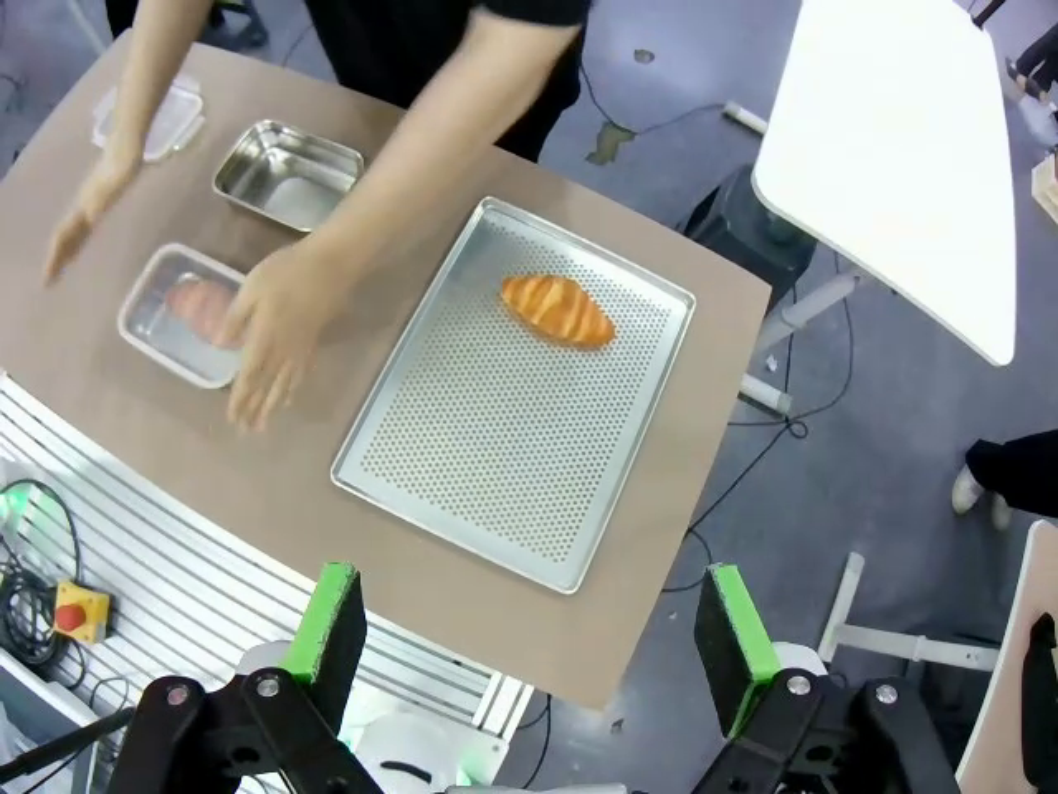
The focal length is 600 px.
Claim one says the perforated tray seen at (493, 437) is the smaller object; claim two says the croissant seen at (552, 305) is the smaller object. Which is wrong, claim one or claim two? Claim one.
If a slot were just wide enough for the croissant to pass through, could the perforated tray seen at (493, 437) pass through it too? No.
